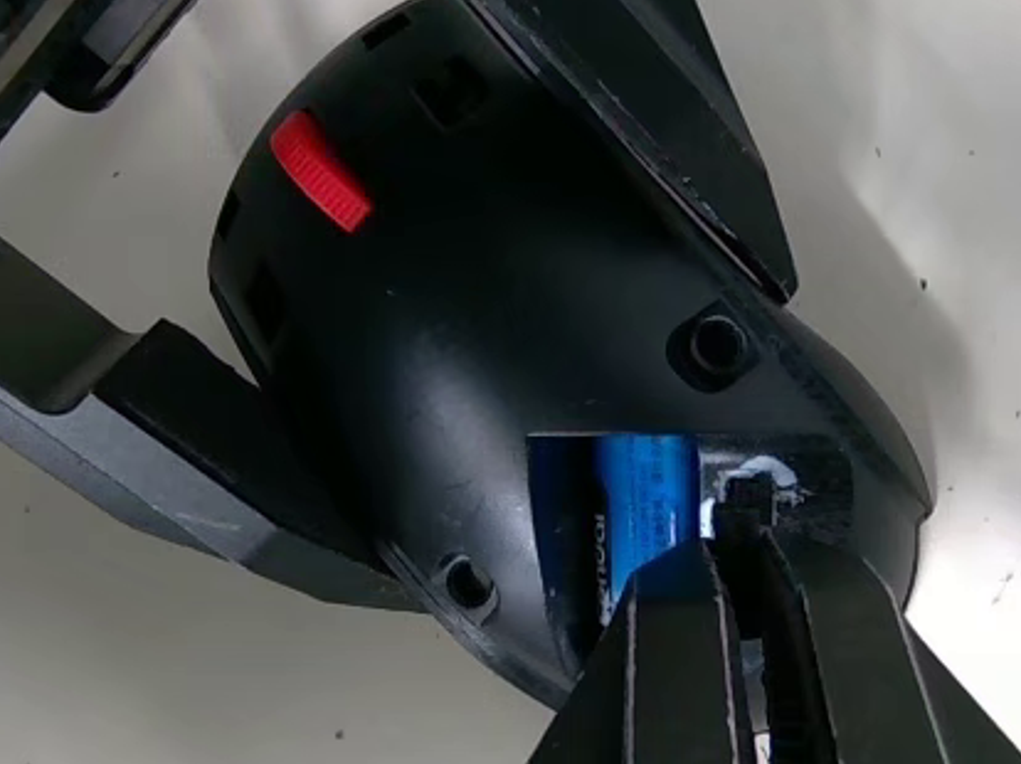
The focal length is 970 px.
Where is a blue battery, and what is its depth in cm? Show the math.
Location: (649, 481)
Opposite edges: (598, 528), (699, 528)
Size in pixels = 699 - 598 = 101 px
Real size ≈ 1.3 cm
Distance = focal length * real size / size in pixels = 970 * 1.3 / 101 = 12.5 cm
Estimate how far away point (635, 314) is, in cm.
10.9
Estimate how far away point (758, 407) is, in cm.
10.9
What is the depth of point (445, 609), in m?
0.121
